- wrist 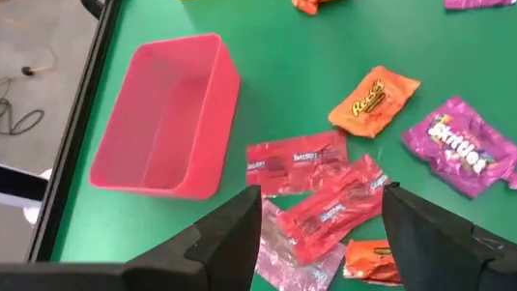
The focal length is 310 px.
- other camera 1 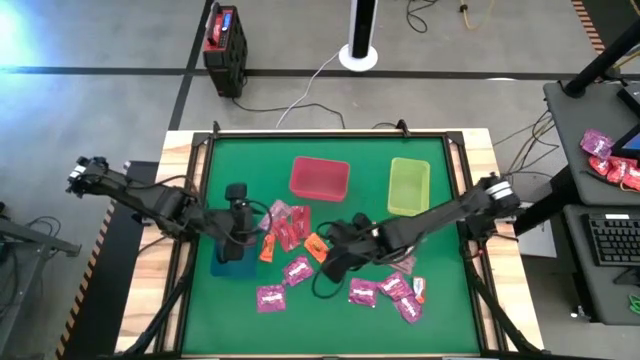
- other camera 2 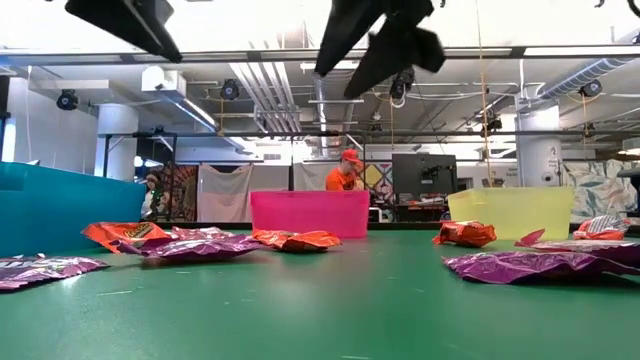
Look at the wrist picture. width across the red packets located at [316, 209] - 5.4 cm
